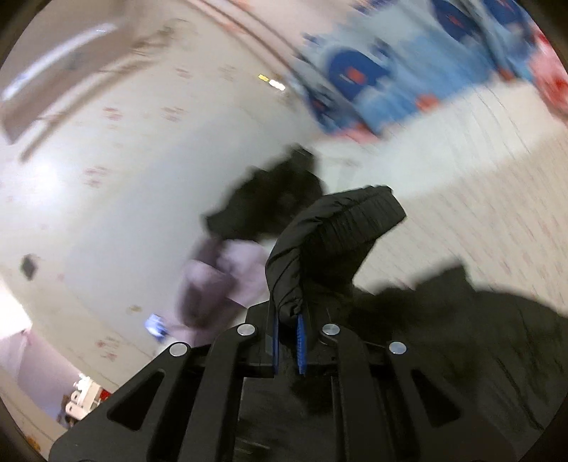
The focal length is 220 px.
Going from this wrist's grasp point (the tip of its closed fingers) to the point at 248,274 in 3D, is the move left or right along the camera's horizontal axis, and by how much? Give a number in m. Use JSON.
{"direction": "left", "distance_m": 0.108}

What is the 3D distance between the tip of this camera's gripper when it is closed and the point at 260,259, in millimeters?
582

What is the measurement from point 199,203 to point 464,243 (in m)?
1.014

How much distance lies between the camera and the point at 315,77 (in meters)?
0.723

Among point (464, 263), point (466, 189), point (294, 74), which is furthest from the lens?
point (294, 74)

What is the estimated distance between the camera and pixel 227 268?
69.4cm

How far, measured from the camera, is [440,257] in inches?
13.90

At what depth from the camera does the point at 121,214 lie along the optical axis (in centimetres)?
74.4

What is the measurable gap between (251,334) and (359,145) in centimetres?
97.7

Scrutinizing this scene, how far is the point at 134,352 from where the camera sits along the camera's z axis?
27.52 inches

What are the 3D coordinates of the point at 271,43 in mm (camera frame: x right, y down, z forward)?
(-46, -793, 668)

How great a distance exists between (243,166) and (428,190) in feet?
3.078

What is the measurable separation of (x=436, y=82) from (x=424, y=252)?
0.656 meters

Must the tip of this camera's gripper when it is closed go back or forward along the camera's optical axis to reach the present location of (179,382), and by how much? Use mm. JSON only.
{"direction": "back", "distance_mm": 78}

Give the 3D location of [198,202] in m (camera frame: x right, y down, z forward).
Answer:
(-0.400, -0.137, 0.975)

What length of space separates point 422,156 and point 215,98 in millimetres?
1081

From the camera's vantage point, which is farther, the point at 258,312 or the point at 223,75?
the point at 223,75

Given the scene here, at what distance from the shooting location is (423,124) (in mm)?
600

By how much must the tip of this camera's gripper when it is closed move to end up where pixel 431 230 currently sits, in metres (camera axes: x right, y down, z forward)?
(0.340, -0.038, 0.287)

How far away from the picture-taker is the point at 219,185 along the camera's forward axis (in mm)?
1056

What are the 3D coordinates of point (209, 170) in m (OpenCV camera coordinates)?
(-0.366, -0.303, 1.019)

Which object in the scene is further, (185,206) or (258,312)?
(185,206)

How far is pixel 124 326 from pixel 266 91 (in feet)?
4.491

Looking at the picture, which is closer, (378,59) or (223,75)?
(378,59)

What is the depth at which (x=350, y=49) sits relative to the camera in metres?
0.576

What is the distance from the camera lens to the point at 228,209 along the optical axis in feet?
3.038

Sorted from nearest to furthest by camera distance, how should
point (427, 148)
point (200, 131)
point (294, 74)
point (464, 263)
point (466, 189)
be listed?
point (464, 263) → point (466, 189) → point (427, 148) → point (294, 74) → point (200, 131)
